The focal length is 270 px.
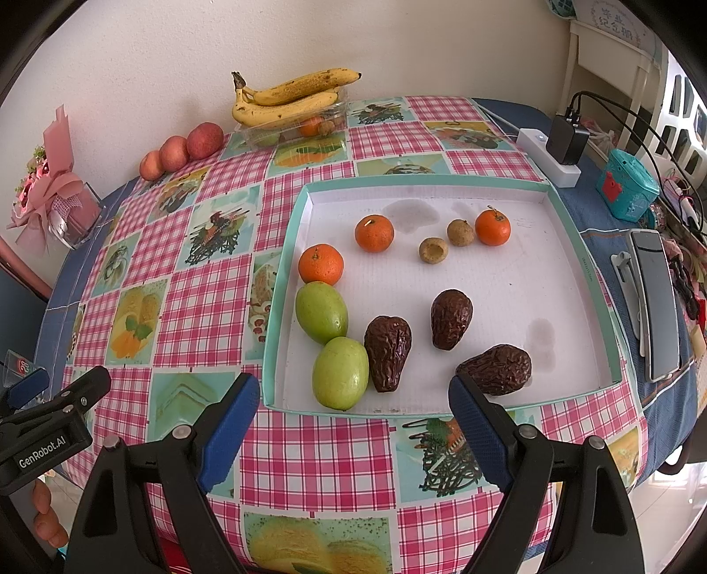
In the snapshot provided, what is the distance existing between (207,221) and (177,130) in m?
0.370

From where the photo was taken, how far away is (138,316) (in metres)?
0.276

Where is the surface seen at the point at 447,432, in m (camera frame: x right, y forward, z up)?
(0.071, 0.178, -0.096)

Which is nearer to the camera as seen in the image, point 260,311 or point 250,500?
point 250,500

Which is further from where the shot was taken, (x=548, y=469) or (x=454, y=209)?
(x=454, y=209)

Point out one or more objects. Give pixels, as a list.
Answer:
- teal tin (628, 186)
- clear box (265, 135)
- charger (566, 141)

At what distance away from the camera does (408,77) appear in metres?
0.395

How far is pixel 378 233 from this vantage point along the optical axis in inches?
9.17

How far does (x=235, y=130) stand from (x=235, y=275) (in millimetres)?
275

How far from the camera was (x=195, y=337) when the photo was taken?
24.8 centimetres

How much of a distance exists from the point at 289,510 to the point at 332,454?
0.198ft

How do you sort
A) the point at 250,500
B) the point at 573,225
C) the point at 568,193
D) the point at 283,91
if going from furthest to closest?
the point at 283,91
the point at 568,193
the point at 573,225
the point at 250,500

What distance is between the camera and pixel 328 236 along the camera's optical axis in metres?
0.275

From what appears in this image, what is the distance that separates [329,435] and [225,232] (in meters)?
0.271

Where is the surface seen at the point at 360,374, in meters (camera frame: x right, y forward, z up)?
(0.005, 0.177, -0.048)

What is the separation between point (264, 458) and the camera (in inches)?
7.28

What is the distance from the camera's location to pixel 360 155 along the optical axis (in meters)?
0.327

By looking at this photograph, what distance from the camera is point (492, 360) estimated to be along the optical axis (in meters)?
0.170
